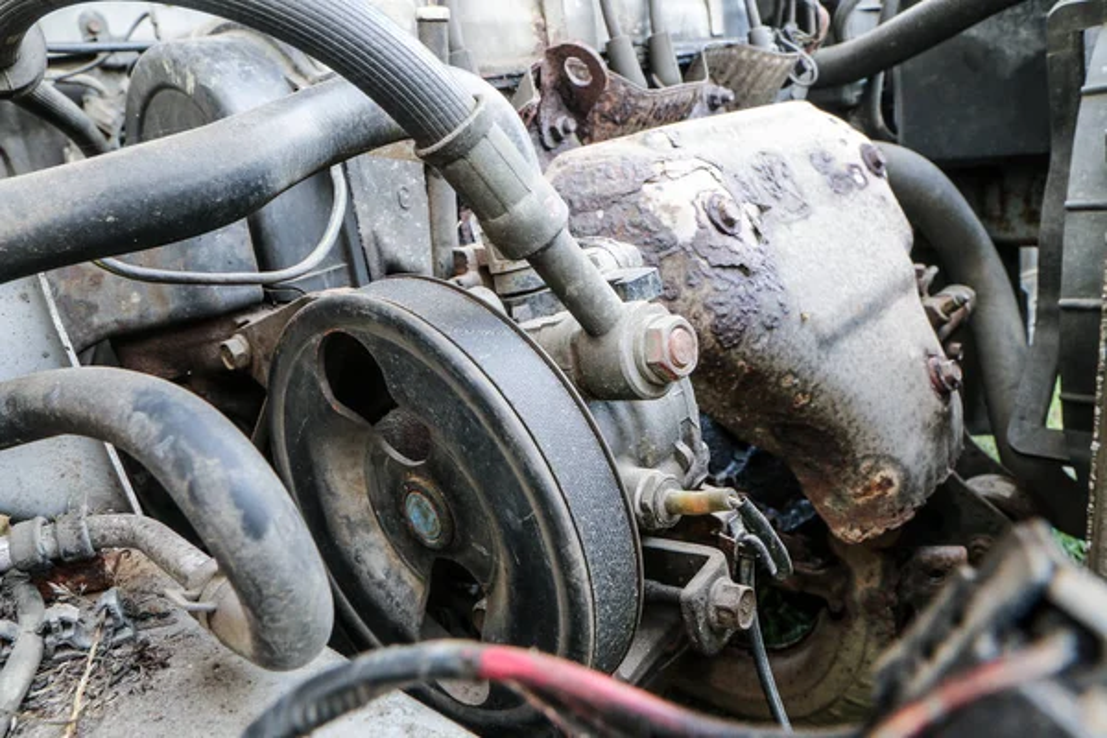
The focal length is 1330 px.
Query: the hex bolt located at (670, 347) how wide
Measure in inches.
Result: 1.0 inches
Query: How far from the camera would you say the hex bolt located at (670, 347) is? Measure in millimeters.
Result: 502 millimeters
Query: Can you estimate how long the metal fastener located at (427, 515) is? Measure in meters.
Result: 0.030 meters
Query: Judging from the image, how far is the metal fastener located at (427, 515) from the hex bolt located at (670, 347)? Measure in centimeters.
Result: 12.1 centimeters
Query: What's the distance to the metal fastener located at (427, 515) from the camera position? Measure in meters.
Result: 0.534 meters
